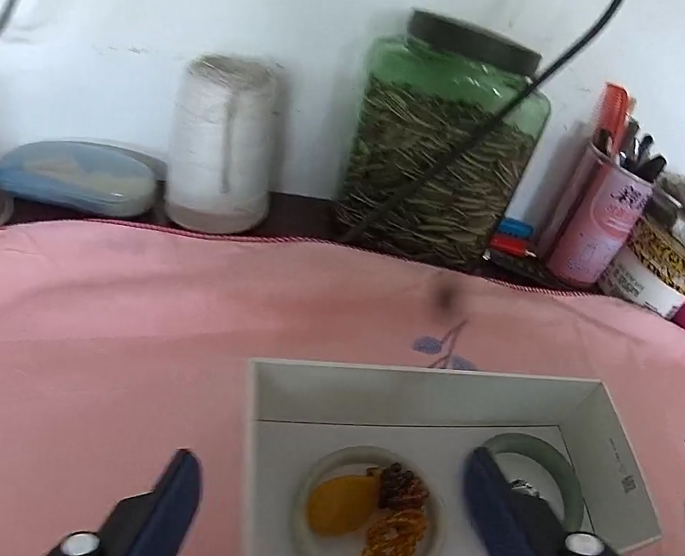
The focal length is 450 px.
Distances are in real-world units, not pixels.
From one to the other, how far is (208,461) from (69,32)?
1.046 feet

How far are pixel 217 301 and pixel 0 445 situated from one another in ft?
0.452

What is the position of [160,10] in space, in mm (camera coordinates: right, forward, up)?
(-126, 258, 196)

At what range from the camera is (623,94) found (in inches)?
11.73

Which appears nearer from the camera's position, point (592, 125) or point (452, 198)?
point (452, 198)

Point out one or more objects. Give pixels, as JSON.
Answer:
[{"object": "white box", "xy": [261, 486]}]

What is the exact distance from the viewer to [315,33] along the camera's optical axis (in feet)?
0.924

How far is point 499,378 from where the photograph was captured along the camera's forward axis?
7.67 inches

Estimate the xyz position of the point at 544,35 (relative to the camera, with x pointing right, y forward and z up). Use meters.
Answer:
(0.151, 0.278, 0.189)

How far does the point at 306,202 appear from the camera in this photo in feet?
1.185

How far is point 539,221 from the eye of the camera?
38.3 centimetres

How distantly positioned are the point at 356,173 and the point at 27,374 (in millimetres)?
234

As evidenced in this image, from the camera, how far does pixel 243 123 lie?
0.259 m

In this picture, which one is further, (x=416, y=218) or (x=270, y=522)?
(x=416, y=218)

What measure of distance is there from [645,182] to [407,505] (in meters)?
0.298

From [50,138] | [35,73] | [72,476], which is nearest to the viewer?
[72,476]

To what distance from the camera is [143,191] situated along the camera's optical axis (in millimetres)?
295

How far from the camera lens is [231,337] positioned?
232mm
